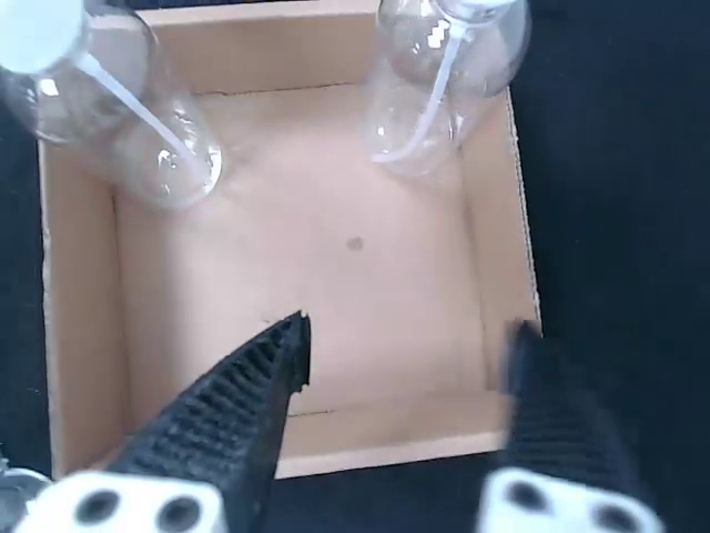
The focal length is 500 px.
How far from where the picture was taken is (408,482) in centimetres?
20.9

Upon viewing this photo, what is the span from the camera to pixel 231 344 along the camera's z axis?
0.22 meters

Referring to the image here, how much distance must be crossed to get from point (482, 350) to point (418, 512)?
0.237ft

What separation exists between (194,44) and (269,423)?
155 millimetres

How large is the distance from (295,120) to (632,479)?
7.60 inches

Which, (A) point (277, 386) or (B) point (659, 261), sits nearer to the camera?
(A) point (277, 386)

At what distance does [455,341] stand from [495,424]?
1.91 inches

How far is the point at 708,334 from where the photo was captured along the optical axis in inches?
8.59

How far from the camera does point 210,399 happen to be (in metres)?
0.10

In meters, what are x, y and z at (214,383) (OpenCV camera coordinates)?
(-0.028, 0.026, 0.104)

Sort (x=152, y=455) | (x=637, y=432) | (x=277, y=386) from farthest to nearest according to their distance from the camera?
1. (x=637, y=432)
2. (x=277, y=386)
3. (x=152, y=455)

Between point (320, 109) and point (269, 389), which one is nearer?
point (269, 389)

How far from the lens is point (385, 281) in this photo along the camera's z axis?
8.89 inches

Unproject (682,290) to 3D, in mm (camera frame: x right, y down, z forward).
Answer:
(145, 13, 219)

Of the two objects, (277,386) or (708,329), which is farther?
(708,329)

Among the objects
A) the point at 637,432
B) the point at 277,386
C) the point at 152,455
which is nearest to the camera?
the point at 152,455

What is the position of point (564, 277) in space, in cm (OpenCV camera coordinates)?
(9.4, 0.8, 22.0)

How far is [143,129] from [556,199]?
0.555 feet

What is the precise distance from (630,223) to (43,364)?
256mm

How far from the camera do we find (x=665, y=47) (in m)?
0.23

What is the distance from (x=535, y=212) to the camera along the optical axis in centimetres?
22.3

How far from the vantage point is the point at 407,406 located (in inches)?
8.11

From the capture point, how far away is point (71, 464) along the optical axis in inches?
6.64
